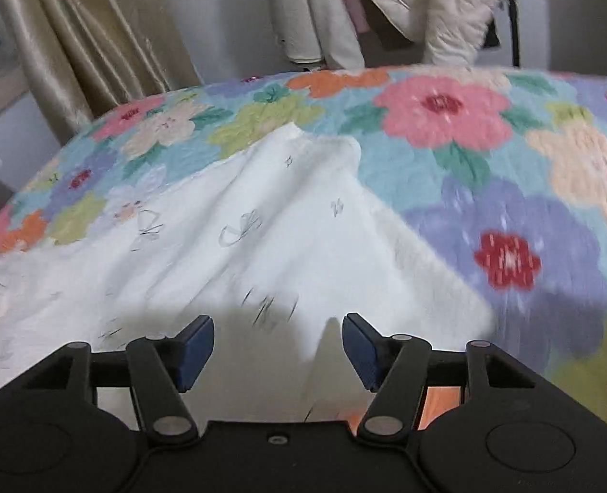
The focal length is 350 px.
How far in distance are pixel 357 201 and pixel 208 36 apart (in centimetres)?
119.1

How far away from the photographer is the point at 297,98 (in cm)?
42.4

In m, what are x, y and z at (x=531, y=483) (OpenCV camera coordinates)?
(0.037, 0.037, 0.039)

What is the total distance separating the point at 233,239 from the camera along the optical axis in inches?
9.97

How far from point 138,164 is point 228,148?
135 mm

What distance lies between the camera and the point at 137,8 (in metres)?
0.831

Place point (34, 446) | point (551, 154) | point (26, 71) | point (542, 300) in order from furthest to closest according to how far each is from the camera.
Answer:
point (26, 71) > point (551, 154) > point (542, 300) > point (34, 446)

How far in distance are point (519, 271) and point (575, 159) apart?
0.477 ft

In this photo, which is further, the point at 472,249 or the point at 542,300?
the point at 472,249

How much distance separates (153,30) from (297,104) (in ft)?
2.805

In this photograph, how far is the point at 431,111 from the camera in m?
0.328

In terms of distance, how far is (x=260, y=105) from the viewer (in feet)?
1.453

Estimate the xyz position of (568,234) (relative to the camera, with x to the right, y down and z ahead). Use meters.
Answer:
(0.183, -0.008, 0.197)

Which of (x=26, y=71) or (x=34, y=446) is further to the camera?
(x=26, y=71)

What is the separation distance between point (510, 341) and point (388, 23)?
64.5cm

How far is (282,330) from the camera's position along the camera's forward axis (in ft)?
0.629

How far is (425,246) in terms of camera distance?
22.2 cm

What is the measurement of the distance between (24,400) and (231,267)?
18.1 centimetres

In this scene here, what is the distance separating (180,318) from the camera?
0.213 m

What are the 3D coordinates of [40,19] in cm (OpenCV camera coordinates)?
(-64.0, -56.9, 57.4)

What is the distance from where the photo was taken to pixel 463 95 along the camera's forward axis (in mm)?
338

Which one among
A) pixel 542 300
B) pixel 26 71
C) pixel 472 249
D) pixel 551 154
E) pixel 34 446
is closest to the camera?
pixel 34 446

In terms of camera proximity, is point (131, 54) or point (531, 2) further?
point (131, 54)
